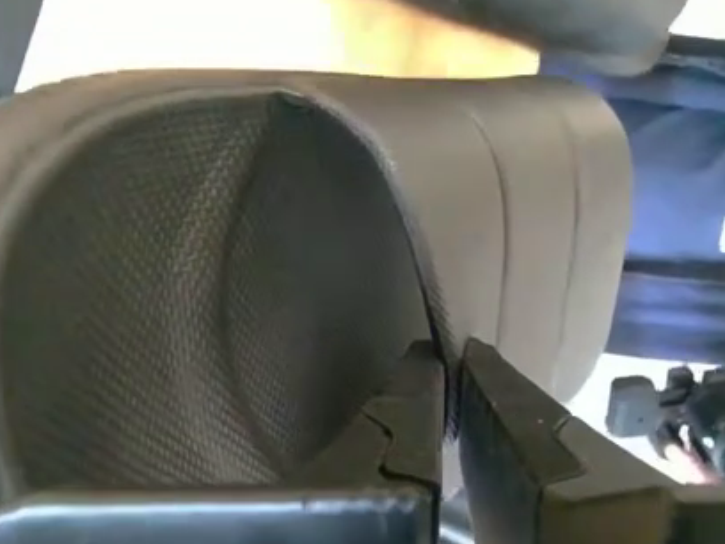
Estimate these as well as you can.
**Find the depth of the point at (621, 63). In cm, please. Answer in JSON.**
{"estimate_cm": 26}

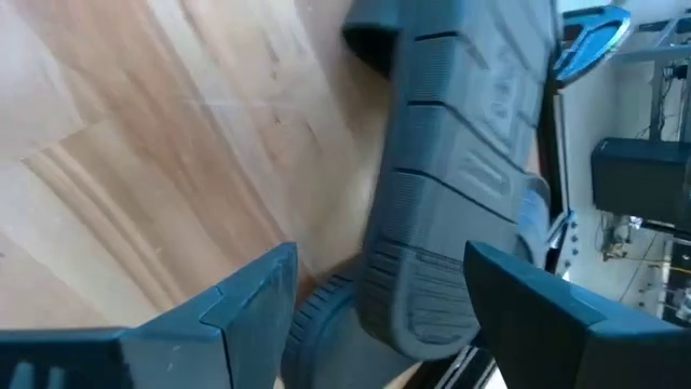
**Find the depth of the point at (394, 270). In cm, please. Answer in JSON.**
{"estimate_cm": 13}

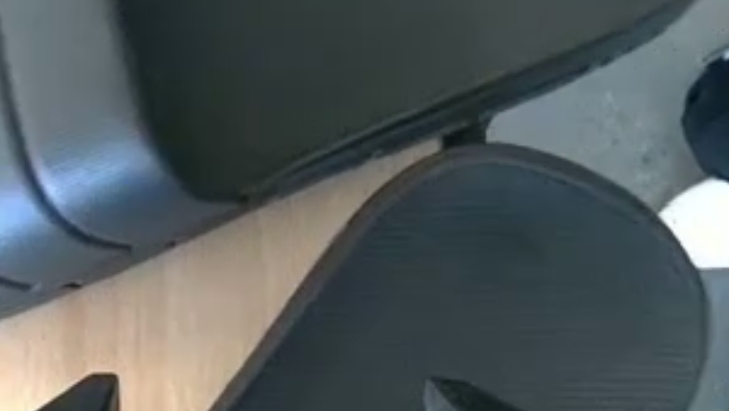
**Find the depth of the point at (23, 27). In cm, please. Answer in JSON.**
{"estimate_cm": 14}

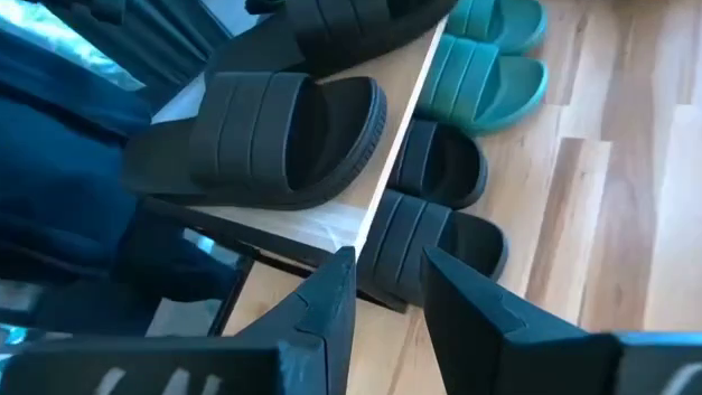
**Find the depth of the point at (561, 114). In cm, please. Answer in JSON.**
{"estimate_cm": 39}

